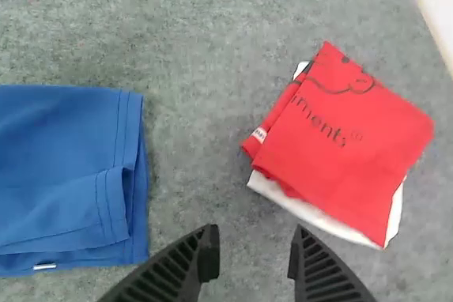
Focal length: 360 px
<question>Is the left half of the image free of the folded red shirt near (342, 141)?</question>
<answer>yes</answer>
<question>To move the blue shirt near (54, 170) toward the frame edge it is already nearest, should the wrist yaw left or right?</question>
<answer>right</answer>
